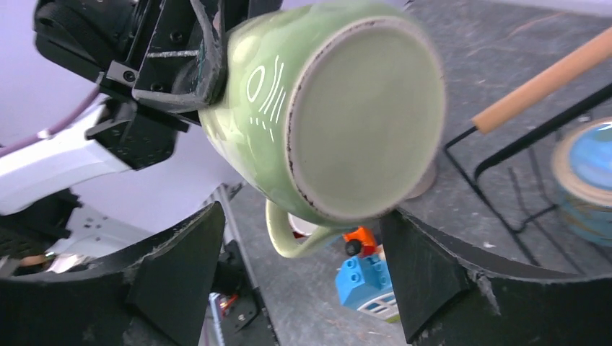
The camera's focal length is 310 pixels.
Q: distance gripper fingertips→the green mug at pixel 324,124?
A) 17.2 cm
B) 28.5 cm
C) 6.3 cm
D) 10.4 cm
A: C)
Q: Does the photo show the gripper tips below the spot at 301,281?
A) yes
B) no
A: B)
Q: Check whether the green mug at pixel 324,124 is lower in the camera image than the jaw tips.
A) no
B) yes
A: A)
